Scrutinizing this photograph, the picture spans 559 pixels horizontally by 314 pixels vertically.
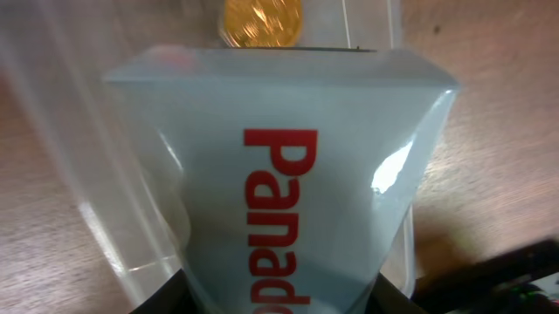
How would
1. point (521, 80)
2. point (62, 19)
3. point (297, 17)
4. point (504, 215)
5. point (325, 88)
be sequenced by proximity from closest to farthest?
1. point (325, 88)
2. point (297, 17)
3. point (62, 19)
4. point (521, 80)
5. point (504, 215)

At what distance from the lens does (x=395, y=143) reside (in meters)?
0.05

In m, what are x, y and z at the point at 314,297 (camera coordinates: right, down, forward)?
(0.008, 0.033, 0.067)

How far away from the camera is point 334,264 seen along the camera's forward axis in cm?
6.2

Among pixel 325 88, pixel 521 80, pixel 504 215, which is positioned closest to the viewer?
pixel 325 88

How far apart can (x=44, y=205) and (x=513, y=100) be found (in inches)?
14.96

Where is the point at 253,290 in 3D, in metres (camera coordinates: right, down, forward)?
(-0.006, 0.031, 0.065)

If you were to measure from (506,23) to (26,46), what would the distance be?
33.5 centimetres

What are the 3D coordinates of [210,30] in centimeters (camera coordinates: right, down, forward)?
(-4.5, -8.3, 18.3)

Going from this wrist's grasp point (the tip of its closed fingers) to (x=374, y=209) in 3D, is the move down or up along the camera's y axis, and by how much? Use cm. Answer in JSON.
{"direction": "up", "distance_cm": 2.3}

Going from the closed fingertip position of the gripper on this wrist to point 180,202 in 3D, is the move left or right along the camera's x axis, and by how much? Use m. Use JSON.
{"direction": "left", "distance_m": 0.019}

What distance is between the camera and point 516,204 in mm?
285

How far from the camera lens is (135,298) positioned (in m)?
0.23

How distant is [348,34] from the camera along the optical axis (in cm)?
20.0

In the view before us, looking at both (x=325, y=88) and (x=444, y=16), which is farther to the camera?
(x=444, y=16)

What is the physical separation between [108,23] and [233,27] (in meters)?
0.09

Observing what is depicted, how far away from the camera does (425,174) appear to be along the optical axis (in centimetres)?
25.0

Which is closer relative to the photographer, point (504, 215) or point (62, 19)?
point (62, 19)

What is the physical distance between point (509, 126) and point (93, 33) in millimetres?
334

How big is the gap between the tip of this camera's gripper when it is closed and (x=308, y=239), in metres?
0.04

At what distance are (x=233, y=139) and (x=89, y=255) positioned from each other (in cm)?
22.6

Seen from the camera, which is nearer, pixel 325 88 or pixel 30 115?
pixel 325 88

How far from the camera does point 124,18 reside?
17.1 centimetres

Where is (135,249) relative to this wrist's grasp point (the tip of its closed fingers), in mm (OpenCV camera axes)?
(-112, 38, 124)

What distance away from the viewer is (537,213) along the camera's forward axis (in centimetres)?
29.5

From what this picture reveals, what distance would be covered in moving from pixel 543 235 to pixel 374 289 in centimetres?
36.6

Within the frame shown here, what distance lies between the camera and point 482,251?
297mm
